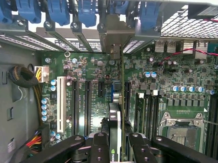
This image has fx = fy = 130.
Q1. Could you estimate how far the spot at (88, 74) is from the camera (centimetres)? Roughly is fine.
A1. 21 cm

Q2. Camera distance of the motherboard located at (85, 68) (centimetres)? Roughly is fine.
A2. 21 cm

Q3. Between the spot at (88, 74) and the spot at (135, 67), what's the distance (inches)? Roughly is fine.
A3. 3 in

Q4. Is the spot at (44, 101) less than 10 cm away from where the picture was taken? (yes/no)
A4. No

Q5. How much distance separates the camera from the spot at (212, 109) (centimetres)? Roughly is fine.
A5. 22 cm

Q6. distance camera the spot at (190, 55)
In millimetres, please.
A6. 196 mm

